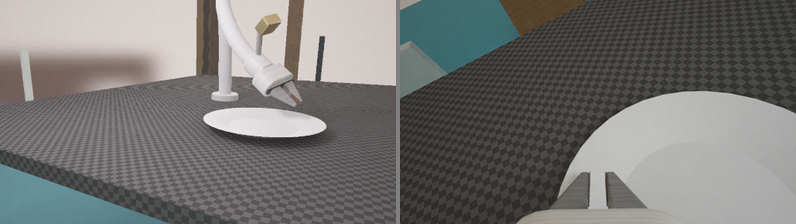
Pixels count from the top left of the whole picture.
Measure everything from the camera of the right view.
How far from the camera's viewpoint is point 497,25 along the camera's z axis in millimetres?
2111

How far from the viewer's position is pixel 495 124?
29.4cm

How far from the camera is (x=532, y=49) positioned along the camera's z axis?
383 mm

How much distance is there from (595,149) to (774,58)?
237 mm

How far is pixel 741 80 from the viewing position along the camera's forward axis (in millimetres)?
240

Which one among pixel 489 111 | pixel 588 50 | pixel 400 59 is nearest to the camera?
pixel 489 111

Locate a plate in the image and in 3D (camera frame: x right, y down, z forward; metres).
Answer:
[698,158], at (0.095, 0.044, 0.196)

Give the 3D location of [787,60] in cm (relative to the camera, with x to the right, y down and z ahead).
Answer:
(21.9, -6.0, 24.1)

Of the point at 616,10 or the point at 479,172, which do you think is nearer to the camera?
the point at 479,172

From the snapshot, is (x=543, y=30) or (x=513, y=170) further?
(x=543, y=30)

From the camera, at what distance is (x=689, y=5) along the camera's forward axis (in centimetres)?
34.7

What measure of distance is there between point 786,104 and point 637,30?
223mm

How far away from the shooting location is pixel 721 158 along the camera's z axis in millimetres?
191

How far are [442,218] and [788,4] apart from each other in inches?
20.50

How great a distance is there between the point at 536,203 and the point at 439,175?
148mm

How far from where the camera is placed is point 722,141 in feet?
0.65

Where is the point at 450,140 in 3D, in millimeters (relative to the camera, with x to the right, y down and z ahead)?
(-210, 40, 296)

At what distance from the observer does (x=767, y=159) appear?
18.0cm
